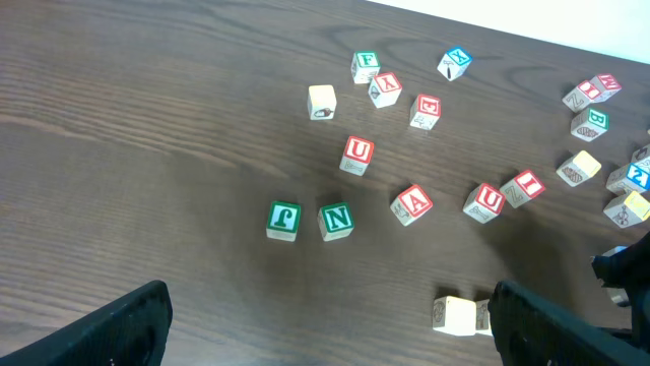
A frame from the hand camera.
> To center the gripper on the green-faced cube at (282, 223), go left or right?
left
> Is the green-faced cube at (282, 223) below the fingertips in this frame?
no
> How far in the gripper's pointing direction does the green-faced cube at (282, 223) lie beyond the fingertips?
approximately 0.205m
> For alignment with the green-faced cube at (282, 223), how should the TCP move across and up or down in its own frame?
left by 0.044m, down by 0.106m
